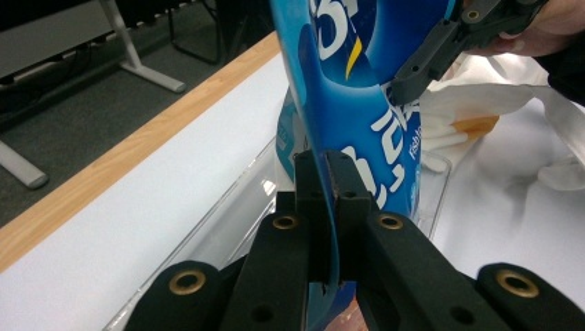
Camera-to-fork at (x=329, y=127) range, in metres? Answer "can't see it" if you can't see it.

can't see it

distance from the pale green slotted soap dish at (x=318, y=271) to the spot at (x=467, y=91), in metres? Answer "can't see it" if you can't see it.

can't see it

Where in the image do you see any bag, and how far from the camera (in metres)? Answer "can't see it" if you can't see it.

(x=359, y=83), 0.112 m

